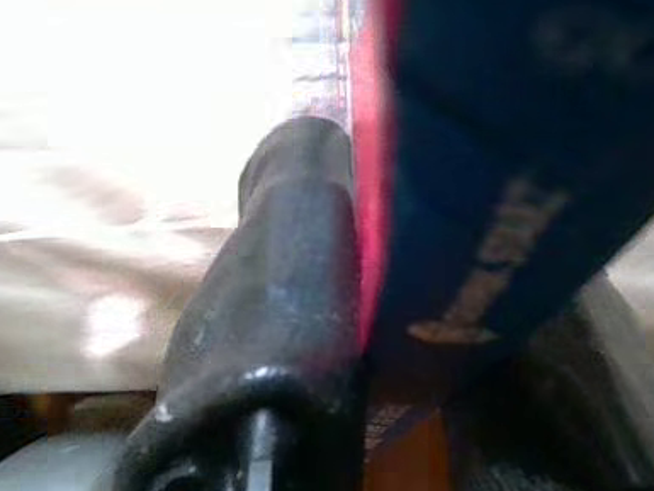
the spot at pixel 119,235 range from camera: 25.4 cm.
the spot at pixel 225,123 camera distance: 24.7 cm.
d(the spot at pixel 184,194, the spot at pixel 119,235): 2.9 cm.
the spot at pixel 184,194 distance to camera: 25.0 cm.
the spot at pixel 191,247 depth estimate: 25.2 cm.
estimated depth of the spot at pixel 124,214: 25.3 cm.
Euclidean distance the spot at pixel 112,259 to the spot at pixel 225,123: 6.6 cm.
distance camera to the spot at pixel 180,75: 24.9 cm.
